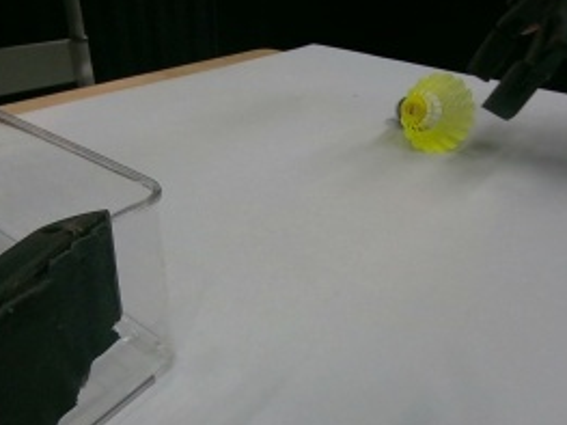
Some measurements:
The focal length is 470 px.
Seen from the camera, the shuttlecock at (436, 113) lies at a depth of 40.2 cm.
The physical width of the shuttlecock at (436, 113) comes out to 6.4 cm.
